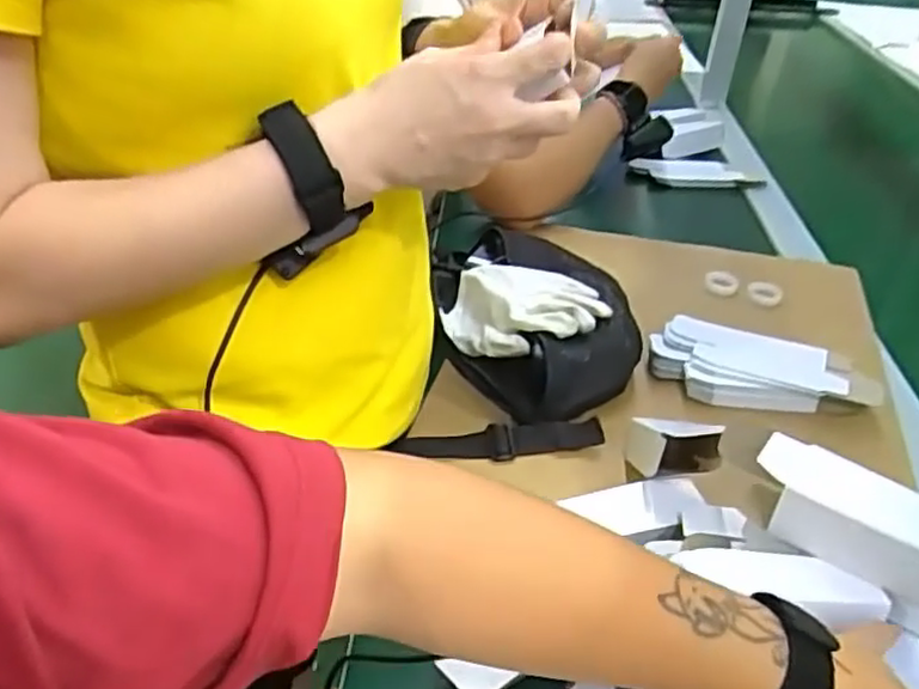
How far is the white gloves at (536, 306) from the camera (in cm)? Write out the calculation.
Endpoints: (458, 286), (610, 317)
Physical size ~ 13.9 cm
Size in pixels = sqrt((610 - 458)**2 + (317 - 286)**2) = 155 px
Focal length ~ 780 px
Distance from the camera = focal length * physical size / size in pixels = 780 * 13.9 / 155 = 69.9 cm
